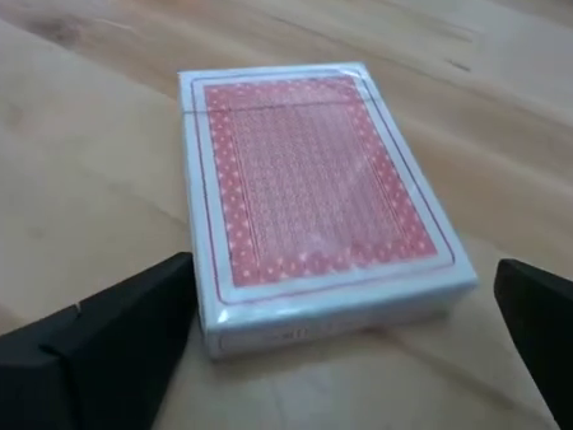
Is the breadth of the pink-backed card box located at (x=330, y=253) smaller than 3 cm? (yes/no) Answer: No
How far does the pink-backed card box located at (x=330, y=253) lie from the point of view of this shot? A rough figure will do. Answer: About 9 cm
